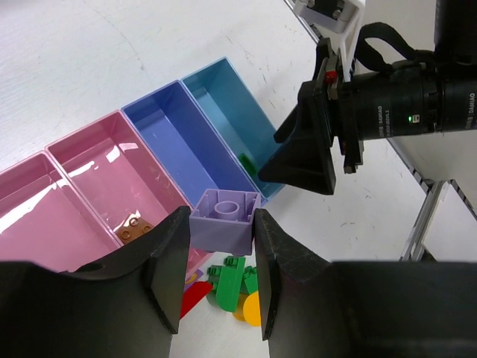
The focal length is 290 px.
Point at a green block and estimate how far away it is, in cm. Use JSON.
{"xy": [224, 277], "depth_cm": 33.6}
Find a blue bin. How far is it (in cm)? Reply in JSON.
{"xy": [168, 118], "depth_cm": 37.2}
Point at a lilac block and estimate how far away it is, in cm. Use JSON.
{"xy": [220, 220], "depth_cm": 14.2}
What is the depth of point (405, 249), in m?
0.555
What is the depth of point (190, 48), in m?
0.417
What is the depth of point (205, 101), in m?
0.405
